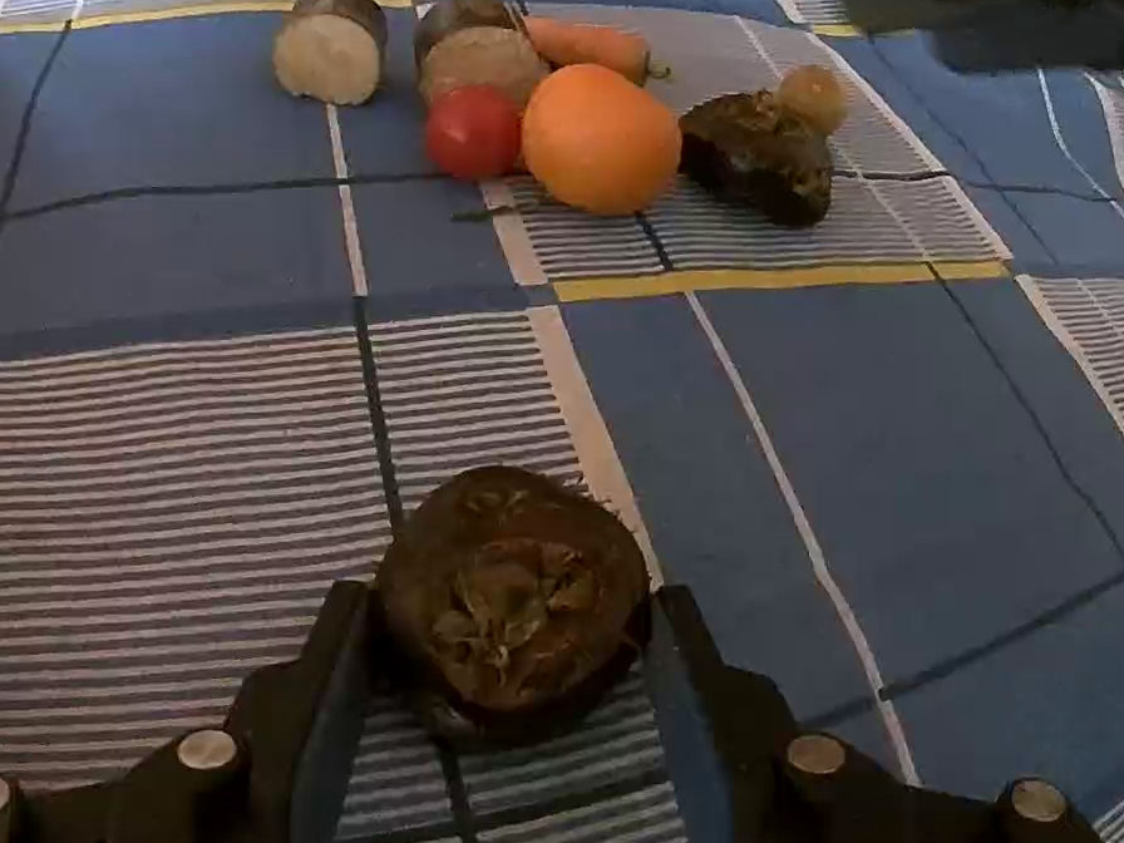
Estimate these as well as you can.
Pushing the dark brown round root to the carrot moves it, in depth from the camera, farther
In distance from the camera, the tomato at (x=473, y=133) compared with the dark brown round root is farther.
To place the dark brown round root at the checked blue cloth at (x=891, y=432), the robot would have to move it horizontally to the right in the image.
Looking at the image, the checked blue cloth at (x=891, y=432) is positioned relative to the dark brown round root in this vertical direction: up.
